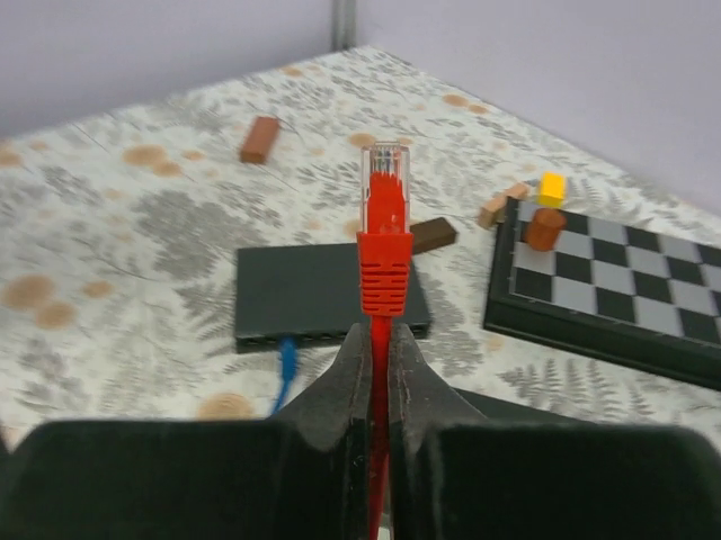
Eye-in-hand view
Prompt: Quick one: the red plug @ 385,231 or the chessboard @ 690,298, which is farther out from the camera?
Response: The chessboard, by depth.

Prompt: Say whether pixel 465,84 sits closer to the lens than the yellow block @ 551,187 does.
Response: no

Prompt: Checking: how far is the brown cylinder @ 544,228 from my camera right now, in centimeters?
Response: Approximately 43.4 cm.

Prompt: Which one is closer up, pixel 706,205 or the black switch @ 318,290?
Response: The black switch @ 318,290 is in front.

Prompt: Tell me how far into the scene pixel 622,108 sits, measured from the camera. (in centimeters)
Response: Looks like 61.1 cm.

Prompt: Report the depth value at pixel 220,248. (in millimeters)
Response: Close to 473 mm.

